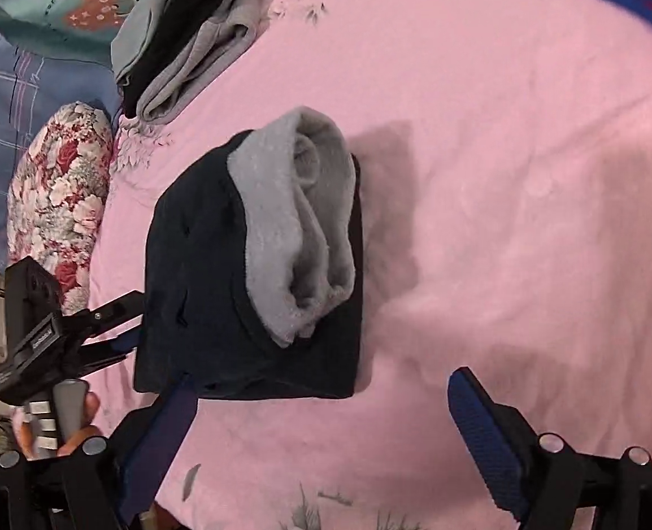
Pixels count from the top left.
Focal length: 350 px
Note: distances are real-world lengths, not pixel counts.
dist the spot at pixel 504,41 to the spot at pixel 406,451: 0.238 metres
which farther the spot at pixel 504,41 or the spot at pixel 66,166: The spot at pixel 66,166
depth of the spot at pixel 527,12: 0.157 metres
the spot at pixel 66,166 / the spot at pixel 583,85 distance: 0.824 metres
